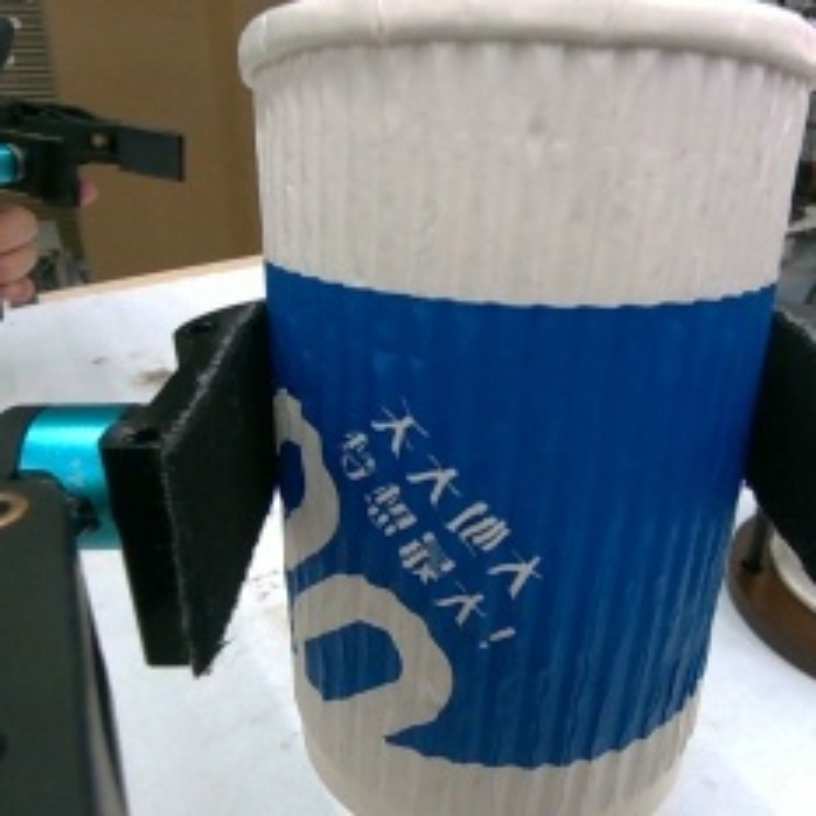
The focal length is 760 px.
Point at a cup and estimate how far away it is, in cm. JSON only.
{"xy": [527, 134], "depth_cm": 6.4}
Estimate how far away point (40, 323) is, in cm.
54.3
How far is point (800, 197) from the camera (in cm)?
307.5
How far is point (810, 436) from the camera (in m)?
0.087
